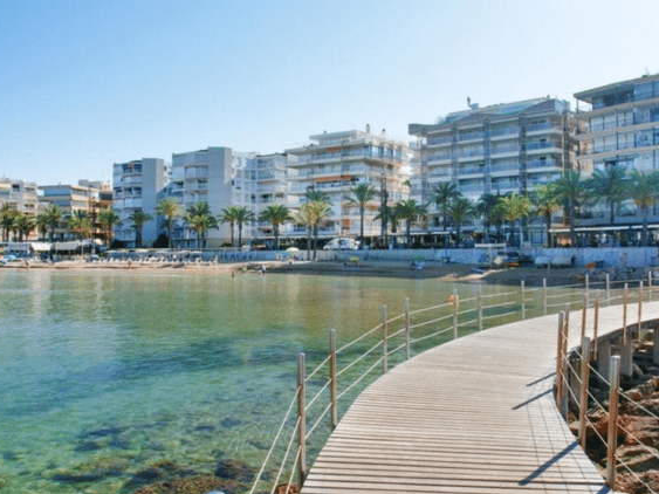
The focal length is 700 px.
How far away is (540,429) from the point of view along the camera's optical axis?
9784 millimetres

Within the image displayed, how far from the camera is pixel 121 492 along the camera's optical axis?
1167 centimetres

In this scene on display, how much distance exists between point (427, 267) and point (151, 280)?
30.1 metres

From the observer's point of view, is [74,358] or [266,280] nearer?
[74,358]

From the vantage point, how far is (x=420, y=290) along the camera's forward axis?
55.5 m

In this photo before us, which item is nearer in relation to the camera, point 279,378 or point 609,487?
point 609,487

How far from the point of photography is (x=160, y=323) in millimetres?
34003

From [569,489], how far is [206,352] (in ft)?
60.9

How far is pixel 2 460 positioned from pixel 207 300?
34.8 m

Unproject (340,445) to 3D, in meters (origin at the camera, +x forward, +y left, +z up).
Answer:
(8.96, -0.13, -2.55)

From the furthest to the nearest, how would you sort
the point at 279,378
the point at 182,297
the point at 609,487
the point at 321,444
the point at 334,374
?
the point at 182,297 > the point at 279,378 > the point at 321,444 > the point at 334,374 > the point at 609,487

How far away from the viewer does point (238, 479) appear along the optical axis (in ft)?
40.1

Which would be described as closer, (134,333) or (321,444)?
(321,444)

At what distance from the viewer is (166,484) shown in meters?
11.9

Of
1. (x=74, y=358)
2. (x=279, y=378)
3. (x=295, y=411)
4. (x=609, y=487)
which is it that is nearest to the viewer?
(x=609, y=487)

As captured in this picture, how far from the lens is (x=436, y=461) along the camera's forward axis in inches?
331

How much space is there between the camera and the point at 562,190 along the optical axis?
7466 centimetres

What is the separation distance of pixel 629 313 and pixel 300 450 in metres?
15.8

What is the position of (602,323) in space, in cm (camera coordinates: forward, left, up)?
(1946, -757, -213)

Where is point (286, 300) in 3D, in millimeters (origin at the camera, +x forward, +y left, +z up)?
(47594, 2973, -3640)

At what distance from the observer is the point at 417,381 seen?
12.7m

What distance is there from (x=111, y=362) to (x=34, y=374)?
2.62 meters

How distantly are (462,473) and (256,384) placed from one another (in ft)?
39.6
